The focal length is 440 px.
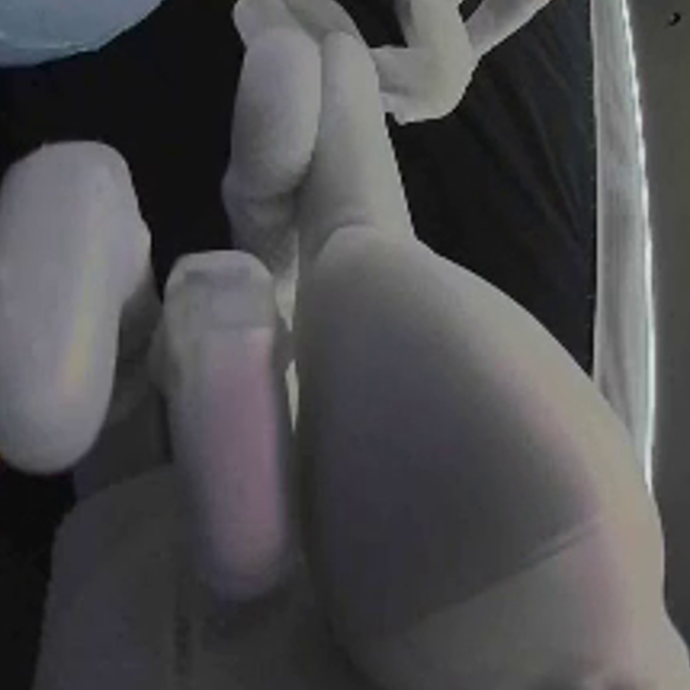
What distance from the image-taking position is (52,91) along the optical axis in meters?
0.487

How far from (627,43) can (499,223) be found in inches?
55.32

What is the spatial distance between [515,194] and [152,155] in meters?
1.012

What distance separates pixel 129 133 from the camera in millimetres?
556

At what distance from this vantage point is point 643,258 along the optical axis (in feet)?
4.441

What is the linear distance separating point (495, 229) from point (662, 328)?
2.412 ft

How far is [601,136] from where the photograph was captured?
5.325 feet

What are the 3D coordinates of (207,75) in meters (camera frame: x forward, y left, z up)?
(0.626, 0.236, 0.338)

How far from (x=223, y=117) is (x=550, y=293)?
1079 millimetres

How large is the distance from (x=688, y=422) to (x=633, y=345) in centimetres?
30.7

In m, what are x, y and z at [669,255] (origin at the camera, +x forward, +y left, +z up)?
(1.275, -1.179, 0.208)

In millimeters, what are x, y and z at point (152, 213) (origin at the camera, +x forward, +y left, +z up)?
(578, 279, 138)

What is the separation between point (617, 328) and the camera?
138.6 centimetres

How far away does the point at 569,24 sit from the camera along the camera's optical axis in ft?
5.229

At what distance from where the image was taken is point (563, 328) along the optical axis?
1315mm

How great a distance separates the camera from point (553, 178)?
1.345m

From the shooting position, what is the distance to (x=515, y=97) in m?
1.225
